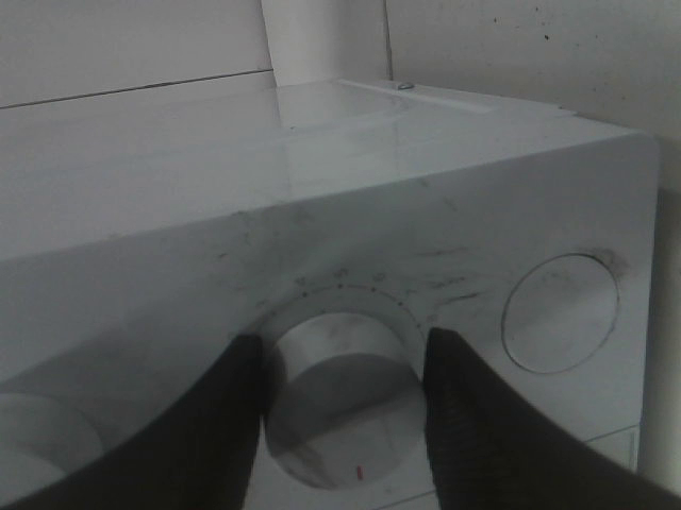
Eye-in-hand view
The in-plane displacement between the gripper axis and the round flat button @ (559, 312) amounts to 0.059 m to the right and 0.001 m up.
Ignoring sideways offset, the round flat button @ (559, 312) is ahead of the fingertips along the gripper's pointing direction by 0.024 m.
